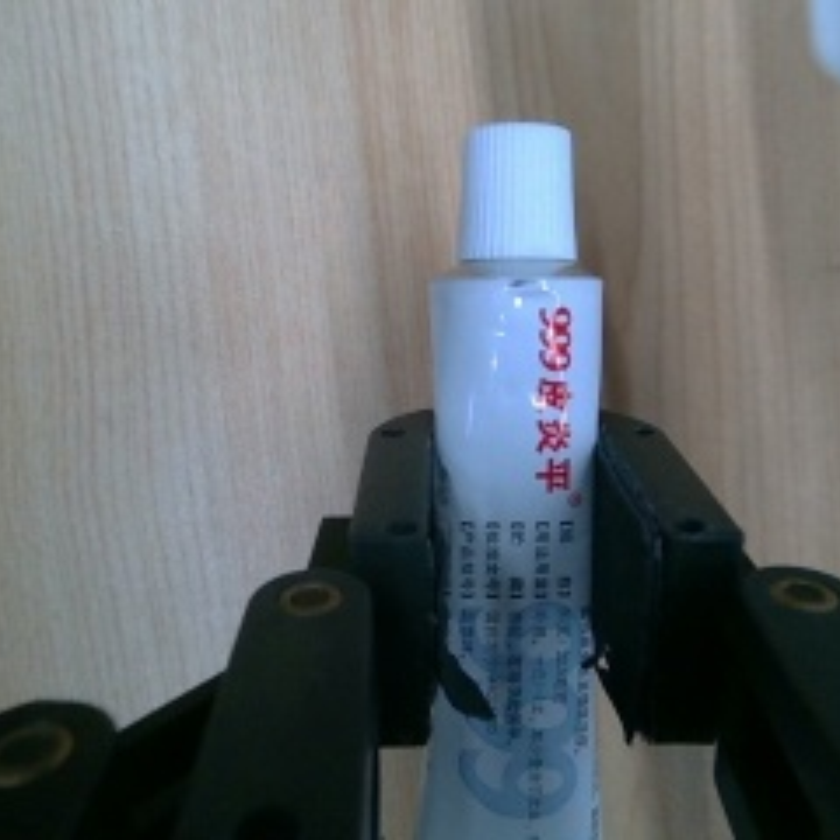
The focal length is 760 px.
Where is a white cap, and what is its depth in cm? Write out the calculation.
Location: (516, 225)
Endpoints: (514, 123), (518, 256)
Apparent size = √((518 − 514)² + (256 − 123)²) = 133 px
Real size ≈ 1.6 cm
Depth = focal length × real size ÷ apparent size = 760 × 1.6 ÷ 133 = 9.1 cm
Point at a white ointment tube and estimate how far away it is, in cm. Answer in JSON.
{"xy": [516, 302], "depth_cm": 8.7}
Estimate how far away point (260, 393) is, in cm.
12.6
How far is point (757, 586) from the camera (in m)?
0.07
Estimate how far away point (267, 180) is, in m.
0.12
